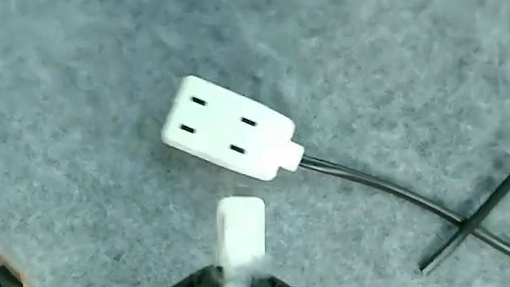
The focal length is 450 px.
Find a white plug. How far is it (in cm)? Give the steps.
Location: (218, 125)
Edges: (172, 107), (301, 158)
Apparent size = √((301 - 172)² + (158 - 107)²) = 139 px
Real size ≈ 5.6 cm
Depth = focal length × real size / apparent size = 450 × 5.6 / 139 = 18.1 cm
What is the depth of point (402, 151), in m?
0.199
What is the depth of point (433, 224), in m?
0.202
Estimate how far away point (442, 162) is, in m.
0.199
